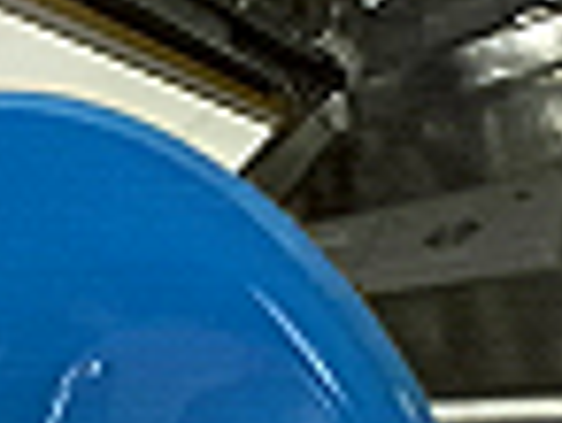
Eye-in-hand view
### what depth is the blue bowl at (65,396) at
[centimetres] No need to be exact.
Approximately 20 cm.

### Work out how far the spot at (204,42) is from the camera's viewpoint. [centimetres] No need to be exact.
Approximately 71 cm.

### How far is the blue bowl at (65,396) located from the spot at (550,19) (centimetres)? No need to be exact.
Approximately 60 cm.

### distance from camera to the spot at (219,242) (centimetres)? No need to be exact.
Approximately 12 cm.

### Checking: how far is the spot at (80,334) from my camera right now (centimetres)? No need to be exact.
Approximately 19 cm.

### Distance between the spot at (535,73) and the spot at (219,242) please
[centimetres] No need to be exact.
Approximately 60 cm.

